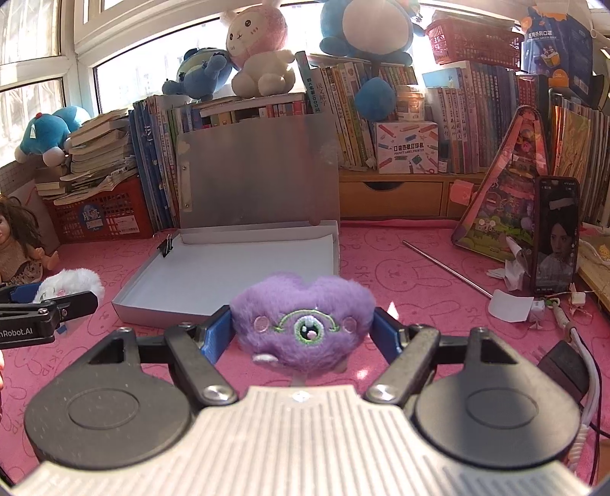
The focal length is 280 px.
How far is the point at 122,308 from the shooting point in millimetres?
316

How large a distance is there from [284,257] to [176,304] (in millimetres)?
181

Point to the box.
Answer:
(333,244)

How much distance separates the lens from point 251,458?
0.037 metres

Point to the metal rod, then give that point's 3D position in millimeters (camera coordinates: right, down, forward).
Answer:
[446, 267], at (215, 37, 381)

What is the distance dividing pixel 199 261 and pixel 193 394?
0.431m

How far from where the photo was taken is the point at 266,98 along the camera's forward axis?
0.479 m

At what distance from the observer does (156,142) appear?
0.499 meters

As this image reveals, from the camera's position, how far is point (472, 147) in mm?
469

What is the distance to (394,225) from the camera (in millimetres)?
506

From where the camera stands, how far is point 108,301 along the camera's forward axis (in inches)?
14.88

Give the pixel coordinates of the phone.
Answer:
(555,233)

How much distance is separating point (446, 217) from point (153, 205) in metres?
0.616

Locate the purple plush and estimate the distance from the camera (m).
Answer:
[303,324], 0.114 m

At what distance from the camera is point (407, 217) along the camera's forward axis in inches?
20.43

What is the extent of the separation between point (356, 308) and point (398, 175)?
0.437 m

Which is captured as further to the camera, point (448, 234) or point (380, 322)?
point (448, 234)

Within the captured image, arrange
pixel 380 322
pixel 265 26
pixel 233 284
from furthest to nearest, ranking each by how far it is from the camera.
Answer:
pixel 265 26, pixel 233 284, pixel 380 322

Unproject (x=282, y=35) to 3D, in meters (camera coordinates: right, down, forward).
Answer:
(-0.039, -0.433, 0.479)

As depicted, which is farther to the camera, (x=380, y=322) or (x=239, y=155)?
(x=239, y=155)

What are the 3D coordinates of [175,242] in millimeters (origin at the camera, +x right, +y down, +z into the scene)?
(-237, -1, 501)
